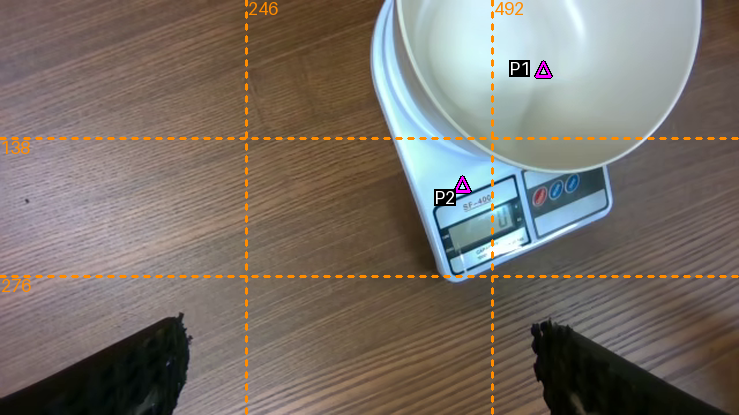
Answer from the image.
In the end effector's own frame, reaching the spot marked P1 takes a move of 11.7 cm to the right, 4.6 cm up and 19.8 cm forward.
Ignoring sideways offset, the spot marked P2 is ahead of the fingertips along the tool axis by 17.4 cm.
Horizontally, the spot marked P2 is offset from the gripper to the right.
